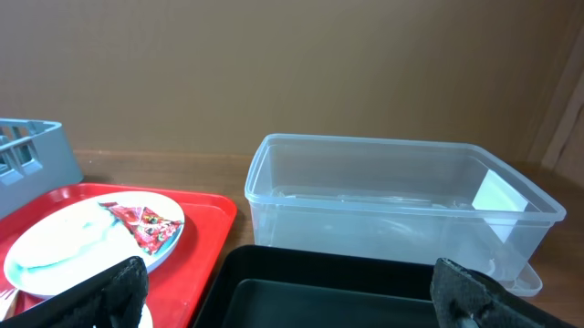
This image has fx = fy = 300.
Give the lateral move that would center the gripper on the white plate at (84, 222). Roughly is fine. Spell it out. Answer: eleven inches left
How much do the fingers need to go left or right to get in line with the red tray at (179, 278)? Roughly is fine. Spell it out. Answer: five inches left
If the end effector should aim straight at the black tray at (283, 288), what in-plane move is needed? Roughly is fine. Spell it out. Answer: zero inches left, then seven inches down
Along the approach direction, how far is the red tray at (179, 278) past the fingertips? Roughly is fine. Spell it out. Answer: seven inches
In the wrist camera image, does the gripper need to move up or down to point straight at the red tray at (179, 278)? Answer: down
